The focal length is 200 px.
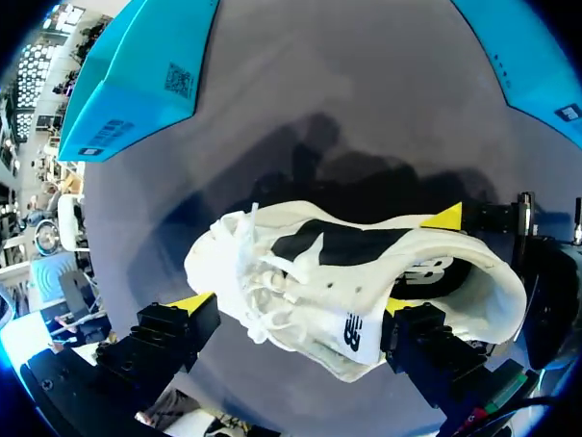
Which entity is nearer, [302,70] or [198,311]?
[198,311]

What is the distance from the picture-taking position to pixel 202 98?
8.60 inches

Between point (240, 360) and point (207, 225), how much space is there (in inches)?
8.40

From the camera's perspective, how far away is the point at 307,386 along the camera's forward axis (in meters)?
0.225

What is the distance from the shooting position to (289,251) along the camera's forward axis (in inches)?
5.34

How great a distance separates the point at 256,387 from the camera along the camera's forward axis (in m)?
0.255

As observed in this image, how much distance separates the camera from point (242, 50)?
194 mm

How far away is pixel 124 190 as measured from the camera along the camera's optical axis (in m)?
0.293

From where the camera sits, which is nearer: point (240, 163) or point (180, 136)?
point (240, 163)

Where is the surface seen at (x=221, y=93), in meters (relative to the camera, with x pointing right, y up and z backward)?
(-0.087, 0.155, -0.209)

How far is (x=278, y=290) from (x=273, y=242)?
3.7 centimetres

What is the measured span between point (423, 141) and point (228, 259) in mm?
202

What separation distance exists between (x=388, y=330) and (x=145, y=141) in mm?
388

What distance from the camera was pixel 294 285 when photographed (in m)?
0.118

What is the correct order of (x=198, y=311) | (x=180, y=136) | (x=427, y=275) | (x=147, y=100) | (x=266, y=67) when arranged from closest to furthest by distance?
(x=198, y=311)
(x=427, y=275)
(x=147, y=100)
(x=266, y=67)
(x=180, y=136)

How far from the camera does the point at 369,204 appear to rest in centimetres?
17.8

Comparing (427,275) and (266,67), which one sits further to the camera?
(266,67)

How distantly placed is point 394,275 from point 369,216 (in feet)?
0.325

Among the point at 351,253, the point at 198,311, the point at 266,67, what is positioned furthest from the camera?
the point at 266,67

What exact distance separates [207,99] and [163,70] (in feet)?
0.250

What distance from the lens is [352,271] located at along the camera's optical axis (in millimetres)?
101

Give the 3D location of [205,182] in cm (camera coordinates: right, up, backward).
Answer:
(-10.3, 4.3, -22.8)

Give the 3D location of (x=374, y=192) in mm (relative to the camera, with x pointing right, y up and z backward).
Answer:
(77, 23, -176)
